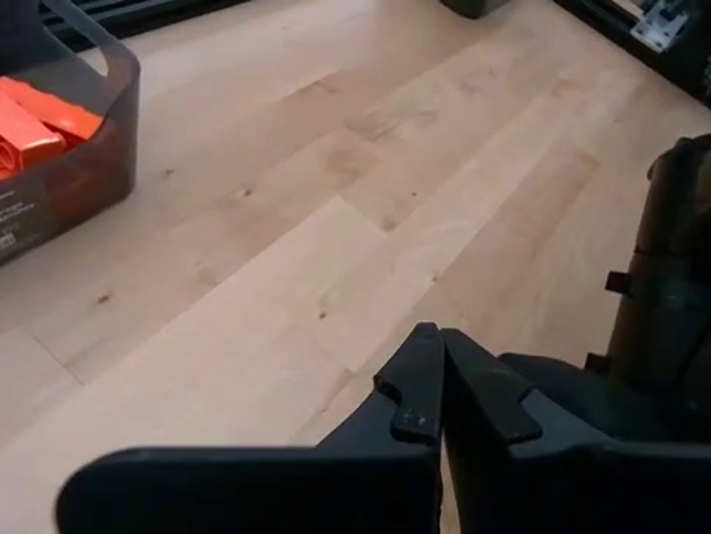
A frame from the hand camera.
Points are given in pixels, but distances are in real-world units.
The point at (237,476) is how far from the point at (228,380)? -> The distance is about 23.6 cm.
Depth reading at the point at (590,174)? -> The point at (590,174) sits about 45.1 cm away.
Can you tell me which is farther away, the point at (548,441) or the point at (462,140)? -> My answer is the point at (462,140).
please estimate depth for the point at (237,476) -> About 3.5 cm from the camera.
